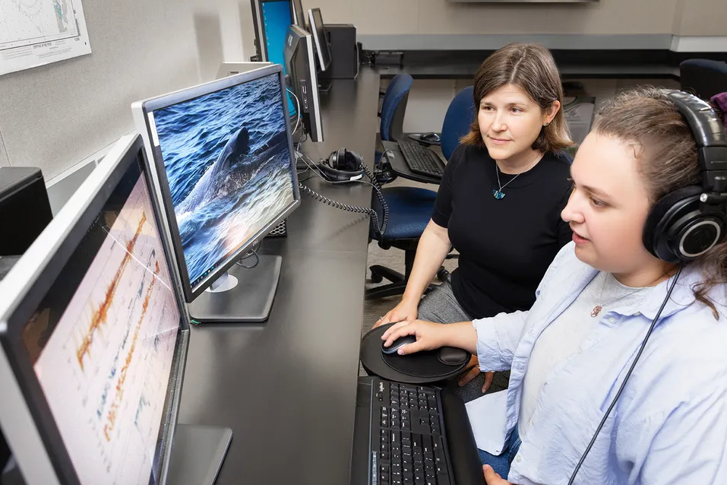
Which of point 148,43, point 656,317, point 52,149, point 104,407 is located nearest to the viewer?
point 104,407

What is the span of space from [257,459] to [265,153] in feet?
2.06

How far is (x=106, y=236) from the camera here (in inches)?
19.7

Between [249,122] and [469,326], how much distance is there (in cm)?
66

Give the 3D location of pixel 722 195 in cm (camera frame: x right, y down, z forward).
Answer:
(46, -6, 64)

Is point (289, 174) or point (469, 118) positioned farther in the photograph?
point (469, 118)

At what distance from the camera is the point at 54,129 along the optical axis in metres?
1.09

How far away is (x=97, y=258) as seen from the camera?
0.47 m

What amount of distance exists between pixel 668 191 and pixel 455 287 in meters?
0.92

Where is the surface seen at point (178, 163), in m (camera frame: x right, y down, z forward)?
(-0.31, -0.13, 0.85)

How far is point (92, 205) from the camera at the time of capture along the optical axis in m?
0.46

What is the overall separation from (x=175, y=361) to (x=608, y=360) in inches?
25.4

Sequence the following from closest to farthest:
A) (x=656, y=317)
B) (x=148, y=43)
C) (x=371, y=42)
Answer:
(x=656, y=317) → (x=148, y=43) → (x=371, y=42)

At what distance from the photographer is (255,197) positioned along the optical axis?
110 cm

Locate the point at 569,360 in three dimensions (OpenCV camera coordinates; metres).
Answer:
(0.34, 0.20, 0.84)

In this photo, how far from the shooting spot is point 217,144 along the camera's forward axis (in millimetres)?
949

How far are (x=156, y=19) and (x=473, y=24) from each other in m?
3.48

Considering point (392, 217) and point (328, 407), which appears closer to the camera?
point (328, 407)

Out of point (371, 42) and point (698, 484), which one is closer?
point (698, 484)

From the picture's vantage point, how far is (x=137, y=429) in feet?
1.74

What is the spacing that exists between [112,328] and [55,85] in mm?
847

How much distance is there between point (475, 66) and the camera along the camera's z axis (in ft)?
14.2

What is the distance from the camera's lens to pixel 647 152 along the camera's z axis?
0.69m
